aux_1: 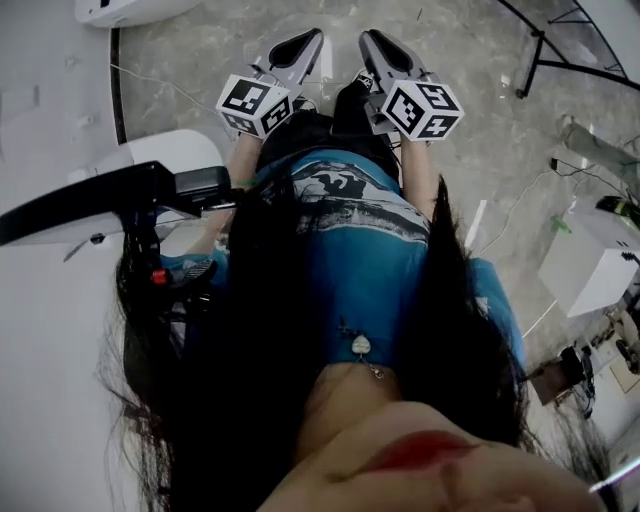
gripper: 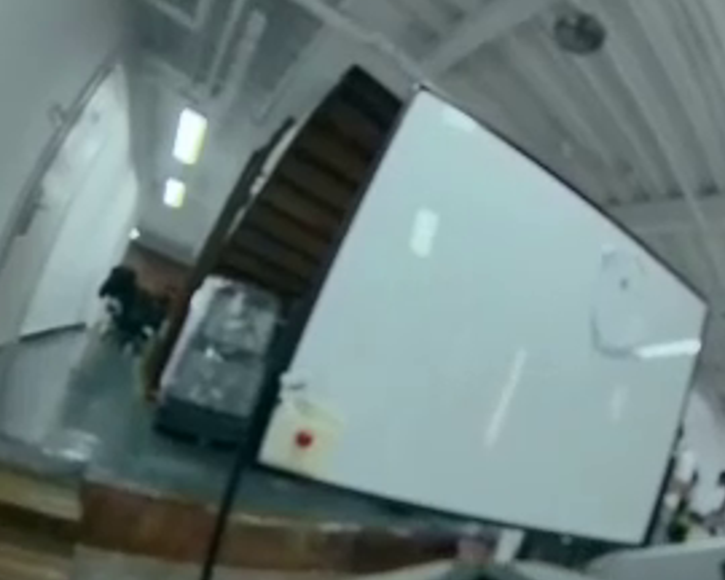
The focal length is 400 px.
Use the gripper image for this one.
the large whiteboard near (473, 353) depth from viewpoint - 88 cm
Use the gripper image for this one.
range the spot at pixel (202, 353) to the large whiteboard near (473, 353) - 236 cm
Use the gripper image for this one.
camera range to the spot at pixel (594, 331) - 97 cm
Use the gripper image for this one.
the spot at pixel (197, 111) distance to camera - 351 cm
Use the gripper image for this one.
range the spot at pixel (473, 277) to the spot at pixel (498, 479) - 49 cm
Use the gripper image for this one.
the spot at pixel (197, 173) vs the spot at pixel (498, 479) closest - the spot at pixel (498, 479)
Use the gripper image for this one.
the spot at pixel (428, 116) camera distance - 93 cm
